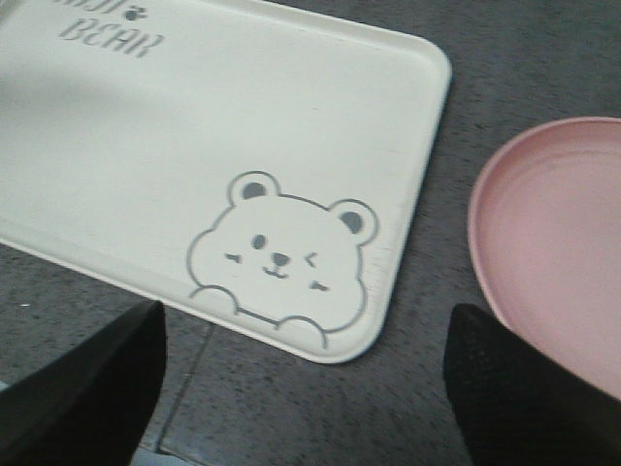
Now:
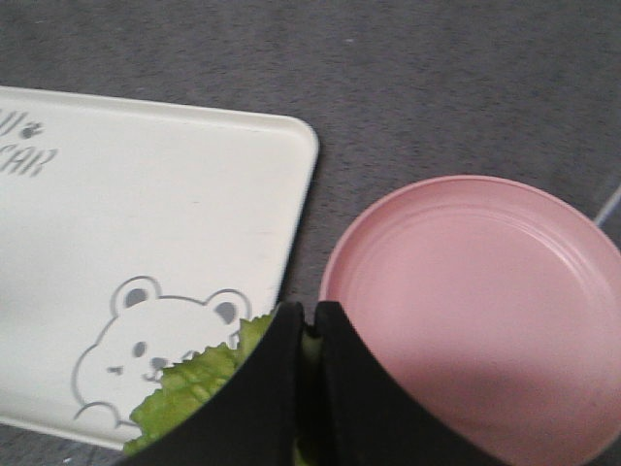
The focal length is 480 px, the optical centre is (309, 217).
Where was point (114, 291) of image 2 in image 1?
[231, 181]
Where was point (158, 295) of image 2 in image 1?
[278, 193]
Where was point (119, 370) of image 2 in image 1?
[238, 258]
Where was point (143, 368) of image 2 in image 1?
[263, 261]
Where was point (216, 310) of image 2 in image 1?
[341, 217]
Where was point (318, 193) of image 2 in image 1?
[448, 120]
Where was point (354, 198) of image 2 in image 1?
[487, 130]
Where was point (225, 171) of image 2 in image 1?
[350, 82]
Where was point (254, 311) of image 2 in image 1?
[383, 226]
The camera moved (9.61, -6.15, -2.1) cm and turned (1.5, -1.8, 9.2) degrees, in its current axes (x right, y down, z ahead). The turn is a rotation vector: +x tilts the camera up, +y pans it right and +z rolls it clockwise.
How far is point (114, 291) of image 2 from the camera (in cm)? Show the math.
Same point in image 1: (231, 181)
Lens distortion: small
With the camera's turn undone = (231, 181) rotated by (-1.5, 1.8, -9.2) degrees = (243, 205)
Disparity in x = 243 - 114 = 129 px
Pixels from centre = 243 - 309 = -66 px
Depth = (focal length * move right - pixels from centre * move ahead) / disparity = (480 * 9.61 - (-66) * (-2.1)) / 129 = (4612.8 - 138.6) / 129 = 4474.2 / 129 = 34.7 cm
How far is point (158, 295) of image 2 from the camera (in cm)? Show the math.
Same point in image 1: (278, 193)
Lens distortion: small
With the camera's turn undone = (278, 193) rotated by (-1.5, 1.8, -9.2) degrees = (291, 210)
Disparity in x = 291 - 158 = 133 px
Pixels from centre = 291 - 309 = -18 px
Depth = (focal length * move right - pixels from centre * move ahead) / disparity = (480 * 9.61 - (-18) * (-2.1)) / 133 = (4612.8 - 37.8) / 133 = 4575 / 133 = 34.4 cm
